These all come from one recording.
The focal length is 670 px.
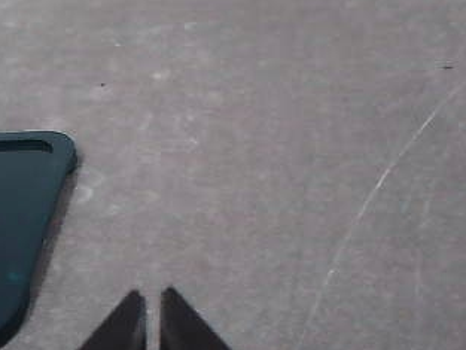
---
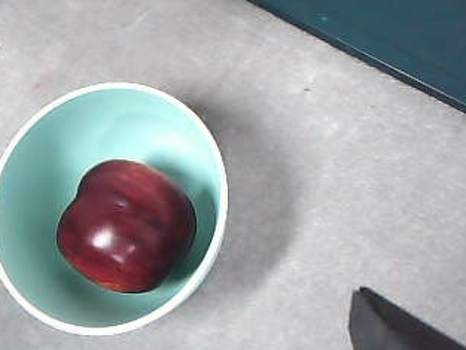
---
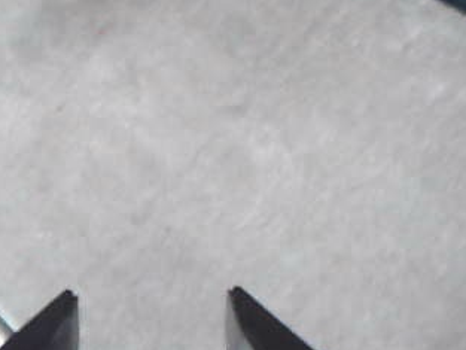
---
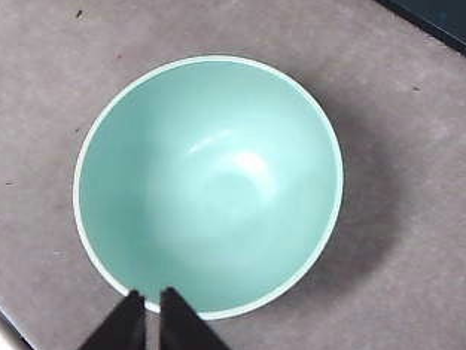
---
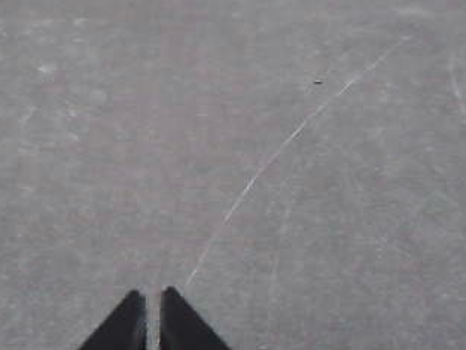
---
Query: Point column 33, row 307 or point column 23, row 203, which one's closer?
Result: point column 33, row 307
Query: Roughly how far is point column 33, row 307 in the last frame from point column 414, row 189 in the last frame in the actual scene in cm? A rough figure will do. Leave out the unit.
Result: 21
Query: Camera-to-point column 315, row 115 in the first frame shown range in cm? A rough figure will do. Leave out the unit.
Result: 41
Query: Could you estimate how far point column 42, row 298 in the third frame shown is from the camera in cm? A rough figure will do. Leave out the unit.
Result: 32
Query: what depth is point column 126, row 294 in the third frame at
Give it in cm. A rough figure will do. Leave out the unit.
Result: 32
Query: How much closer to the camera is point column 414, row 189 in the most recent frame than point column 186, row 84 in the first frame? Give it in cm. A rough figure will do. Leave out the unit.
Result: 7
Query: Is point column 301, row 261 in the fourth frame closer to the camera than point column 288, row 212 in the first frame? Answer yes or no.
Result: yes
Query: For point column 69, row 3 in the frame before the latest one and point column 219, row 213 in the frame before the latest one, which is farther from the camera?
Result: point column 69, row 3 in the frame before the latest one
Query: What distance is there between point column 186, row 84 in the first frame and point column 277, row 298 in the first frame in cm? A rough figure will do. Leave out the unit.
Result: 20
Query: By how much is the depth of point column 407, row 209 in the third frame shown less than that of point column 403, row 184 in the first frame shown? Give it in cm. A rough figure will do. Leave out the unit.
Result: 5
